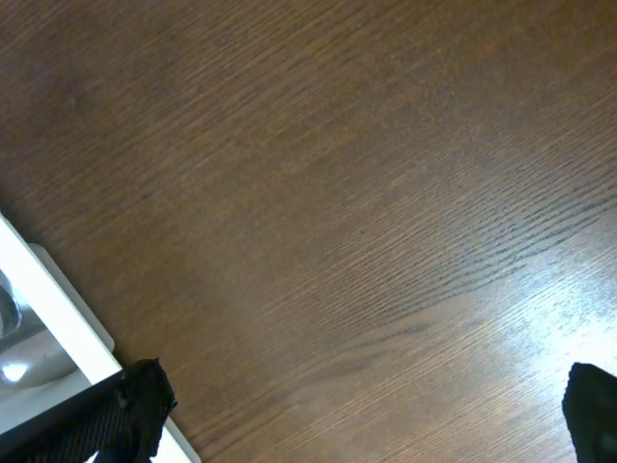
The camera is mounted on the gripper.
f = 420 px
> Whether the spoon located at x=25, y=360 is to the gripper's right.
no
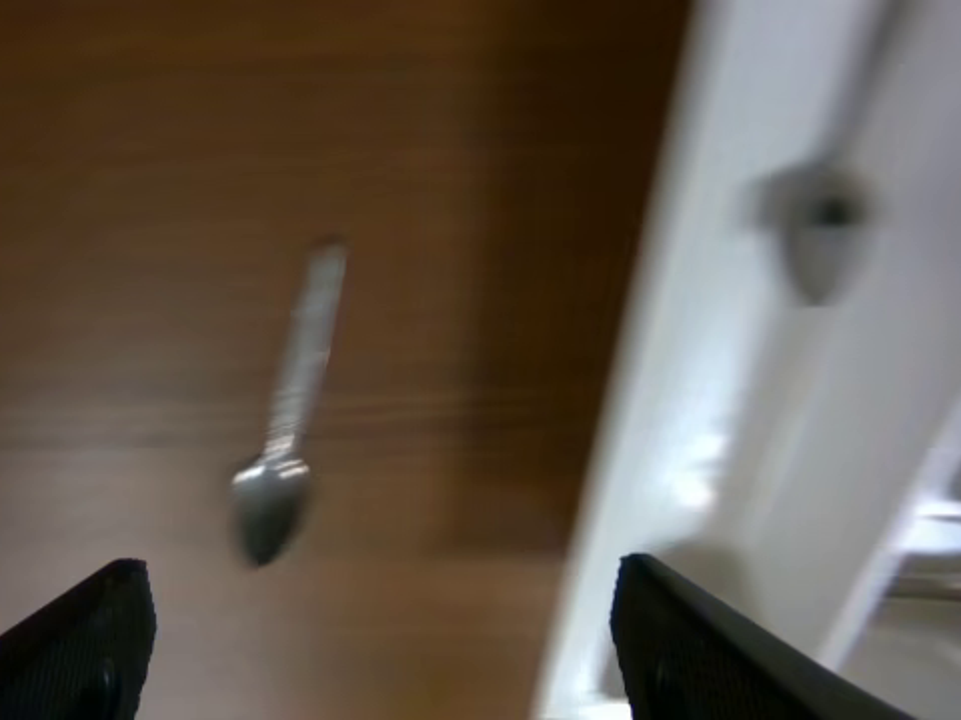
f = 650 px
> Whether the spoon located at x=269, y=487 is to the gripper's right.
no
